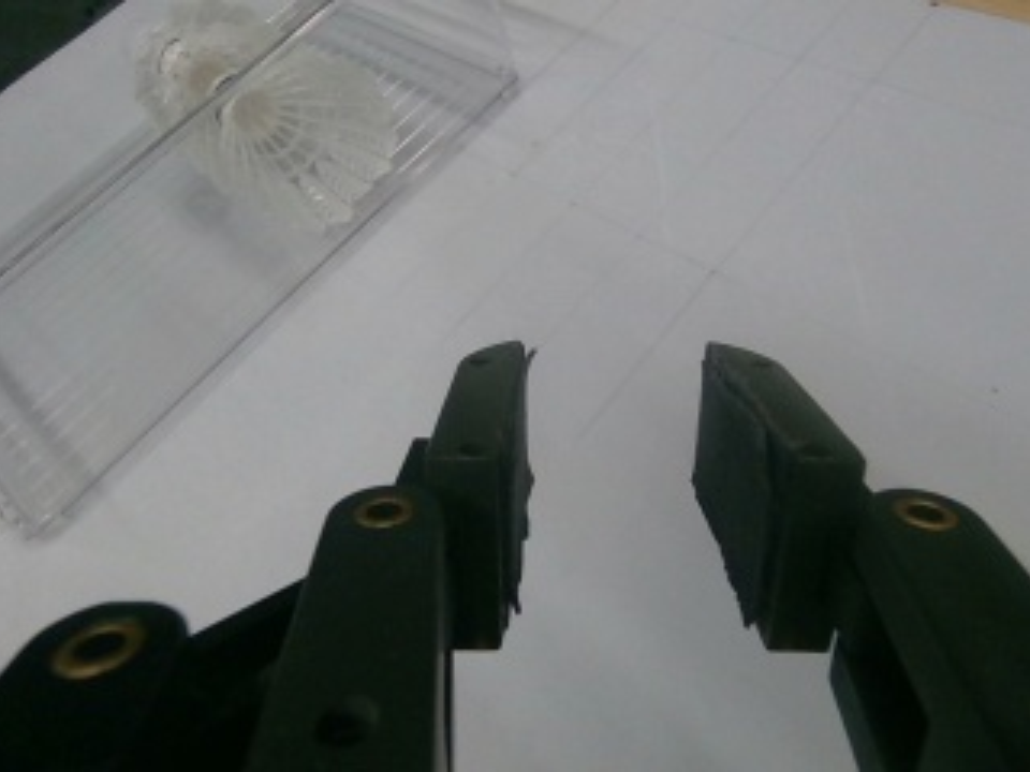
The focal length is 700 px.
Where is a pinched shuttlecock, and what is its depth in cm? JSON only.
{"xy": [317, 172], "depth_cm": 28.6}
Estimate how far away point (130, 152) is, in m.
0.327
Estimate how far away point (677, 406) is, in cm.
20.9
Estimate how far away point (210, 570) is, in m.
0.213
